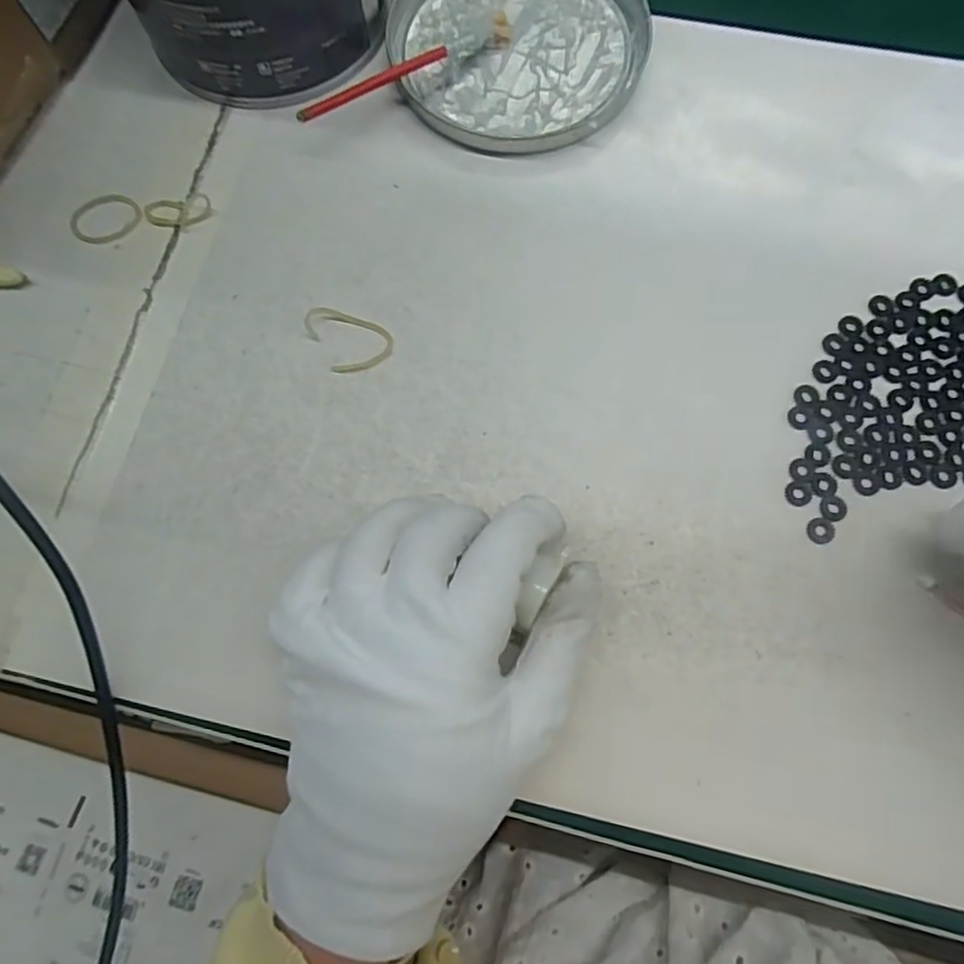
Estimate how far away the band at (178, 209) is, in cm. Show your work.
Opposite edges: (146, 220), (212, 207)
Actual size ≈ 3.3 cm
Apparent size = √((212 - 146)² + (220 - 207)²) = 67 px
Focal length ≈ 620 px
Distance = focal length × actual size / apparent size = 620 × 3.3 / 67 = 30.5 cm
